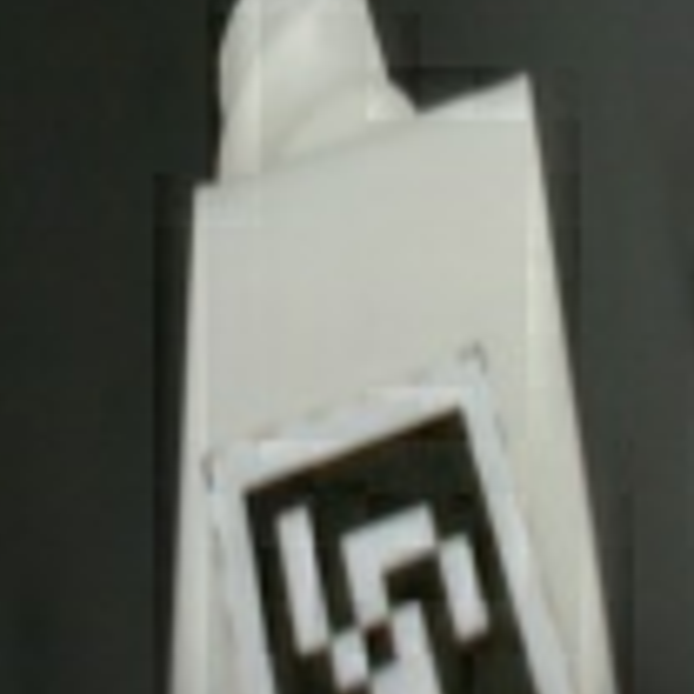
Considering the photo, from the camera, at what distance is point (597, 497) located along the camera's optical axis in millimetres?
222

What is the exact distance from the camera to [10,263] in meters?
0.21

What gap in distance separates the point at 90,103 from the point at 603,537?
4.66 inches

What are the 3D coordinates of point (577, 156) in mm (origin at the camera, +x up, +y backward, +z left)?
(23, -231, -50)

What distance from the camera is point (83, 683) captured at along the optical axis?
0.20 metres

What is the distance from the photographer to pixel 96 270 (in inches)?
8.44

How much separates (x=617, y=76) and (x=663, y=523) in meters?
0.06

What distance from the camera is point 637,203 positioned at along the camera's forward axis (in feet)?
0.76

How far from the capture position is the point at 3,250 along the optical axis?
21.3 centimetres

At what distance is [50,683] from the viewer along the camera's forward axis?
20.3 centimetres

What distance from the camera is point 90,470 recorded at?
20.9 cm

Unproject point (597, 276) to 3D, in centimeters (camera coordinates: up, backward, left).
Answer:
(0.9, -22.8, -5.4)

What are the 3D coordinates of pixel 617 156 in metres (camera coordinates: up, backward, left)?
(0.024, -0.232, -0.059)

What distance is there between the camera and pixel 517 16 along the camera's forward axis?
234 mm

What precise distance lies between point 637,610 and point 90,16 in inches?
5.27

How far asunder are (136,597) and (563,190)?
0.10 m
